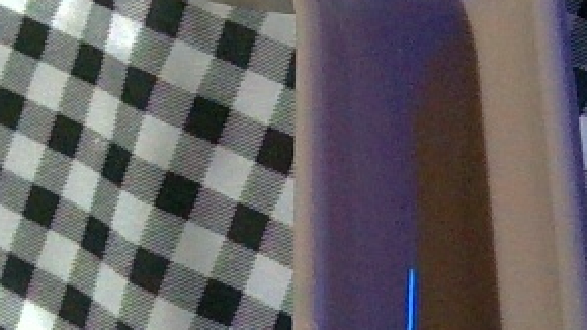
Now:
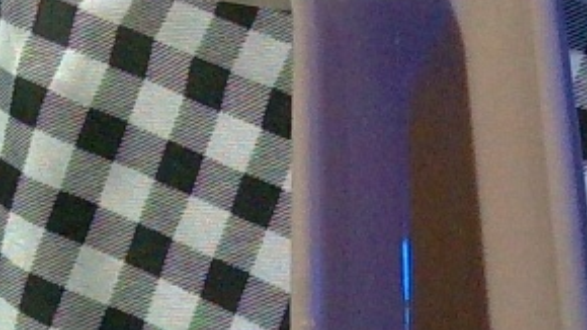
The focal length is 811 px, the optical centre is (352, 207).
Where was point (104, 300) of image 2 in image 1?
[206, 272]
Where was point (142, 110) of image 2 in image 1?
[244, 98]
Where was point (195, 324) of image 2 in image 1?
[289, 296]
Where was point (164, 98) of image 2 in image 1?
[265, 87]
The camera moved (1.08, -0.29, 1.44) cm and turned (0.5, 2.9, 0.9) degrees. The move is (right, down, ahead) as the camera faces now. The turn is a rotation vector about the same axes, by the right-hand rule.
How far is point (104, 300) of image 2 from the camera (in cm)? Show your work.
Match in image 1: (206, 272)
Lens distortion: small
Corrected for the turn = (206, 272) rotated by (-0.5, -2.9, -0.9) degrees = (164, 282)
Parallax in x = 164 - 104 = 60 px
Pixels from centre = 164 - 352 = -188 px
Depth = (focal length * move right - pixels from centre * move ahead) / parallax = (811 * 1.08 - (-188) * 1.44) / 60 = (875.88 - (-270.72)) / 60 = 1146.6 / 60 = 19.1 cm
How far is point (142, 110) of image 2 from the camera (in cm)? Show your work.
Match in image 1: (244, 98)
Lens distortion: small
Corrected for the turn = (244, 98) rotated by (-0.5, -2.9, -0.9) degrees = (200, 106)
Parallax in x = 200 - 142 = 58 px
Pixels from centre = 200 - 352 = -152 px
Depth = (focal length * move right - pixels from centre * move ahead) / parallax = (811 * 1.08 - (-152) * 1.44) / 58 = (875.88 - (-218.88)) / 58 = 1094.76 / 58 = 18.9 cm
